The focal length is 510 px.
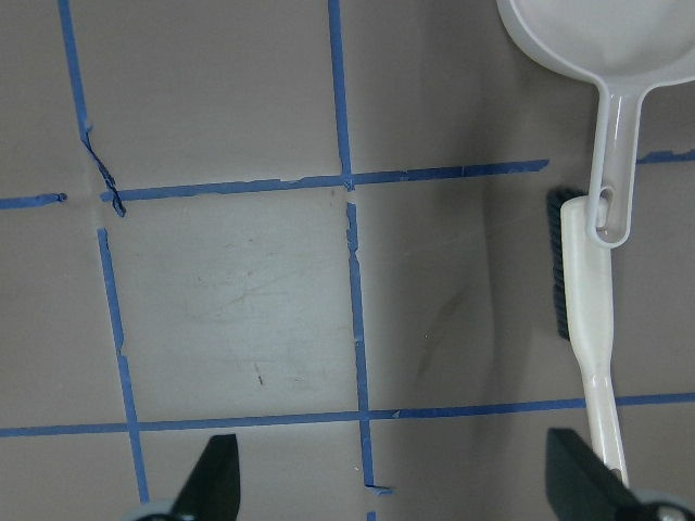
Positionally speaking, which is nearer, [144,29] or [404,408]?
[144,29]

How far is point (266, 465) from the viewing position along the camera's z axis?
21.24 inches

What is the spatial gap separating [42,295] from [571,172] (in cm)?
51.9

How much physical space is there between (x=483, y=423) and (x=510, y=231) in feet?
0.668

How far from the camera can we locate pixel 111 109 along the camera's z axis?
456 millimetres

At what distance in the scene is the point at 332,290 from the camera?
19.44 inches

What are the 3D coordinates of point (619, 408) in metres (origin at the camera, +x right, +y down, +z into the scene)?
(0.271, 0.153, 0.521)

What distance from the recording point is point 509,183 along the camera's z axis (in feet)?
1.522

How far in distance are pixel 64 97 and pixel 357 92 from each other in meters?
0.262

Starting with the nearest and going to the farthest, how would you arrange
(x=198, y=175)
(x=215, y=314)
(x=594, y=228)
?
(x=594, y=228)
(x=198, y=175)
(x=215, y=314)

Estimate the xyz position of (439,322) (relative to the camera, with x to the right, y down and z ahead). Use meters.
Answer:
(0.082, 0.062, 0.500)

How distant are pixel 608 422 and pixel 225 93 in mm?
443

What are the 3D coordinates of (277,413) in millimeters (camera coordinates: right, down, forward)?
(-82, 159, 527)

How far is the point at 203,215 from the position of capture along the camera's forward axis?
0.478 metres

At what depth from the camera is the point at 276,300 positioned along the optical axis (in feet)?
1.632

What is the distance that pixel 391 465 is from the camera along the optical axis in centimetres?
53.9

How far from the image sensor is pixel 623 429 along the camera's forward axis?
0.527 m

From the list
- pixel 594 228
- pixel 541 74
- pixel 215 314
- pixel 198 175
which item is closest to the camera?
pixel 594 228

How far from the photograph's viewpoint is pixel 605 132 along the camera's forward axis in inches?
15.22

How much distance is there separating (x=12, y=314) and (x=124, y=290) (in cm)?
11.9

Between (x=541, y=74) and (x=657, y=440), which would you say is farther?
(x=657, y=440)

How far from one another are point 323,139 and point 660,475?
1.638ft

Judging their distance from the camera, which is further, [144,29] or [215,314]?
[215,314]
